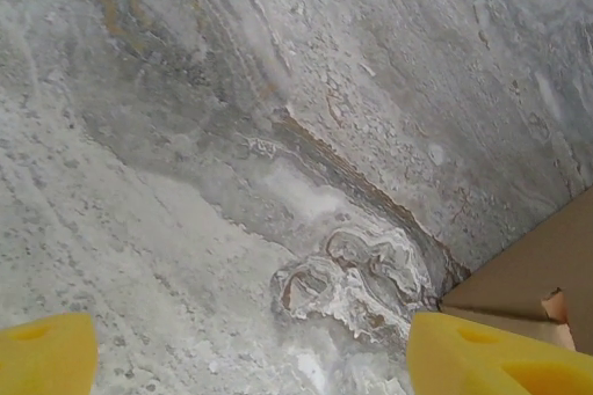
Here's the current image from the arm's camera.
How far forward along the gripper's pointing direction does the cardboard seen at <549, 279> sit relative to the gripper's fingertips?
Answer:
roughly 5.5 cm
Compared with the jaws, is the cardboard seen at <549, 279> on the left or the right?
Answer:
right
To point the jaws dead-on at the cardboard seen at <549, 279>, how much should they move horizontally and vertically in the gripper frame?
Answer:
right: 10.2 cm, down: 2.9 cm
